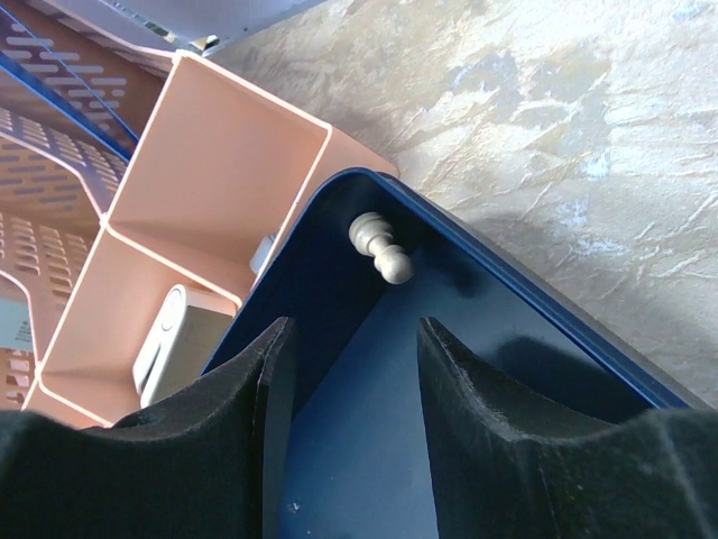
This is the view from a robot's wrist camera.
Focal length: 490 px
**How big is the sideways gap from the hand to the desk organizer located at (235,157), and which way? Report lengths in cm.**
left 5.9 cm

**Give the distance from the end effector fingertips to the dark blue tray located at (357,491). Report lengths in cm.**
7.6 cm

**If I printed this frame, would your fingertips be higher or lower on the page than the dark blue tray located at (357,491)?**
higher

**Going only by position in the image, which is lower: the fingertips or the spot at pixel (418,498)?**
the spot at pixel (418,498)

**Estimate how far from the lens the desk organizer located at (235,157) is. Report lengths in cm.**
23.5 cm

